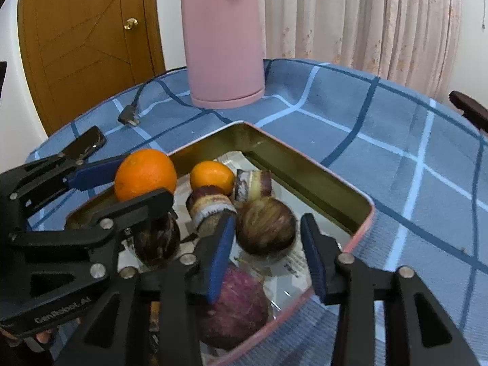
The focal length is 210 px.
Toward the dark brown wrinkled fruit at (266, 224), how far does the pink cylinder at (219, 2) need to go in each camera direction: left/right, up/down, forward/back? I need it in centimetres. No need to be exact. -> 6 to the right, 26 down, 10 back
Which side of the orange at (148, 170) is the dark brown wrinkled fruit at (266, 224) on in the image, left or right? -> right
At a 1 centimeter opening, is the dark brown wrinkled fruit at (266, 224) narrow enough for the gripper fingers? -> No
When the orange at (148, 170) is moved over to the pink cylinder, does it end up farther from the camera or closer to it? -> farther
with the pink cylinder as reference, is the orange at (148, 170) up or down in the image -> down
